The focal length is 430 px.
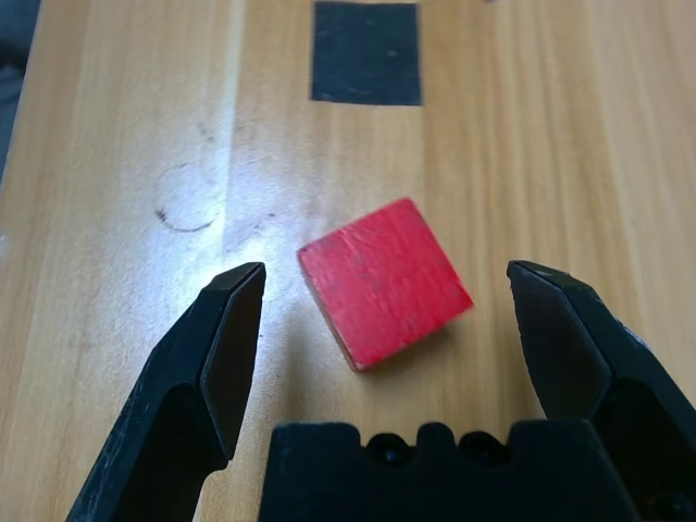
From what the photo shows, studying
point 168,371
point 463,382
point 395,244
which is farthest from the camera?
point 463,382

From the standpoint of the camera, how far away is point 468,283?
0.162 meters

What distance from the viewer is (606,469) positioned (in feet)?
0.183

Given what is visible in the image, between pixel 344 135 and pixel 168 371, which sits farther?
pixel 344 135

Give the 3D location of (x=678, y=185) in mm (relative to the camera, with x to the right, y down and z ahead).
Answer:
(141, -32, 177)

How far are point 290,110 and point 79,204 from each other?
91 mm

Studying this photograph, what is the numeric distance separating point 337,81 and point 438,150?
0.174ft

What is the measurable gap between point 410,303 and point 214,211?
0.086 metres

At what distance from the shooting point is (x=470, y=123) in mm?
181

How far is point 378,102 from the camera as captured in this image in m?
0.182

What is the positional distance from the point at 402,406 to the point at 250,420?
0.172 ft

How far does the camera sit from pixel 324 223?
166 mm

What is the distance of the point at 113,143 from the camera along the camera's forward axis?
0.171m

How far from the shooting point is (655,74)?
0.193m

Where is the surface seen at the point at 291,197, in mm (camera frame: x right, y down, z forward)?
(-19, -25, 168)

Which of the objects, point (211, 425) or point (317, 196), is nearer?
point (211, 425)

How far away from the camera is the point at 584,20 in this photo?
7.86 inches

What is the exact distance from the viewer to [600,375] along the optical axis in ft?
0.261

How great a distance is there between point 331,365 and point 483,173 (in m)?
0.099

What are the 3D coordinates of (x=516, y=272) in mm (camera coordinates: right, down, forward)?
(48, 3, 118)

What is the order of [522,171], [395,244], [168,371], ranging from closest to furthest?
1. [168,371]
2. [395,244]
3. [522,171]

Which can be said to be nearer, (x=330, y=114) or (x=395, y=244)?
(x=395, y=244)
